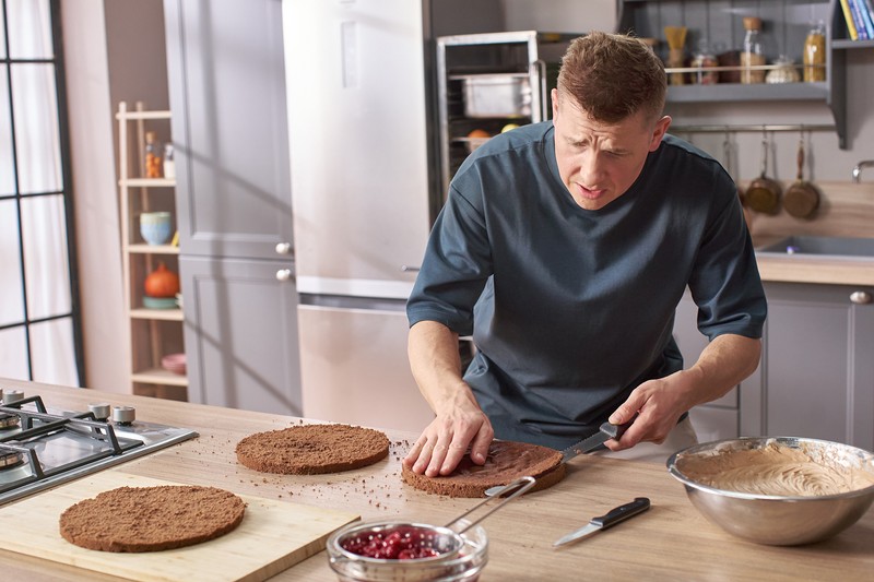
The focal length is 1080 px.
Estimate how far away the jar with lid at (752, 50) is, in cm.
378.7
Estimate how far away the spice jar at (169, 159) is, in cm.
462.1
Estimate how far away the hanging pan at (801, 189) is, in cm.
388.1
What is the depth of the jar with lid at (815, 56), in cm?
367.0
